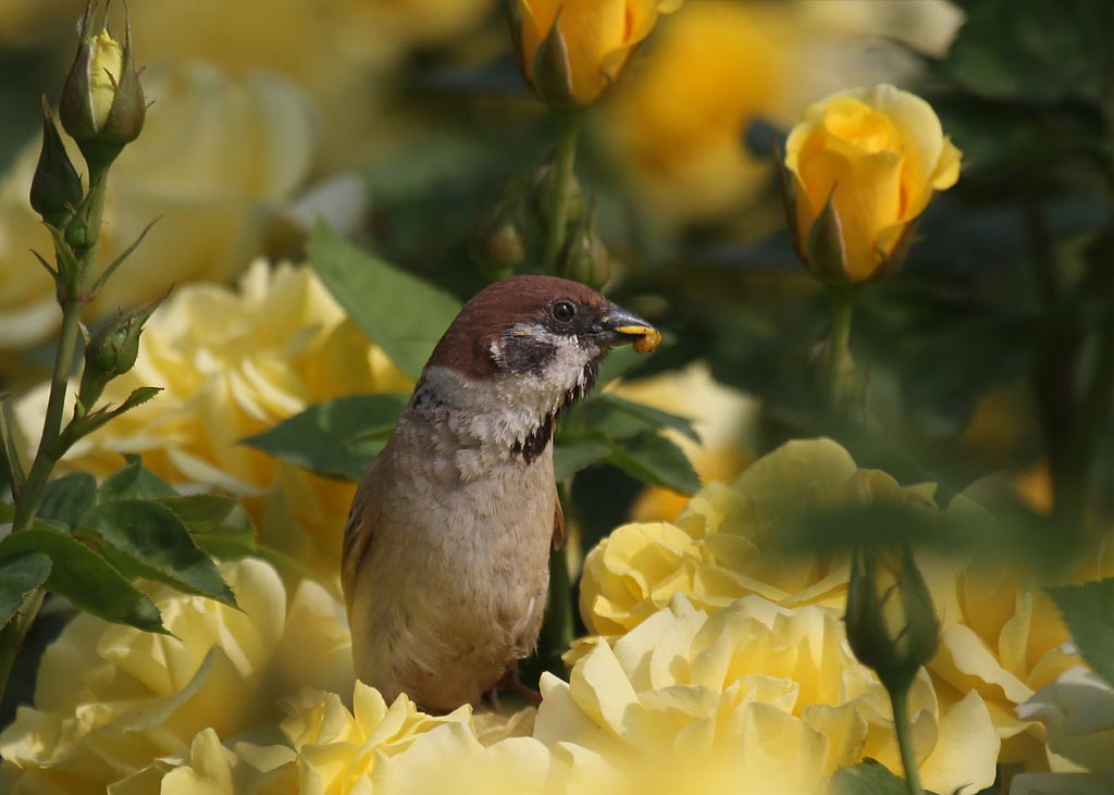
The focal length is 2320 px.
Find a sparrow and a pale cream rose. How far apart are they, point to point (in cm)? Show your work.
Sparrow: at (474, 493), depth ≈ 43.5 cm
Pale cream rose: at (238, 401), depth ≈ 42.7 cm
Gap in the image plane ≈ 4.6 cm
Depth gap = 43.5 - 42.7 = 0.8 cm
Total distance = sqrt(gap in the image plane^2 + depth gap^2) = sqrt(4.6^2 + 0.8^2) = 4.7 cm
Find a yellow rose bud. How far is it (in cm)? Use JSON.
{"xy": [864, 181], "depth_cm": 37.9}
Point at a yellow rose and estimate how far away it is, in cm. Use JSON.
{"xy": [755, 702], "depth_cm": 33.1}
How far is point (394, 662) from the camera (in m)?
0.425
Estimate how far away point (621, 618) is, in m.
0.369
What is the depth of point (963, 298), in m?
0.500
